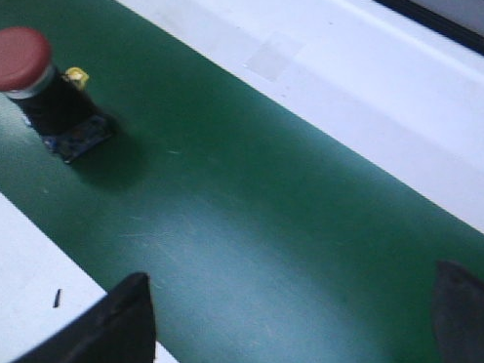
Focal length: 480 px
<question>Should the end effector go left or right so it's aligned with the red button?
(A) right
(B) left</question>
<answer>B</answer>
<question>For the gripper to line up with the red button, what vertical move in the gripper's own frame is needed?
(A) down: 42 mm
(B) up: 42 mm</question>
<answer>B</answer>
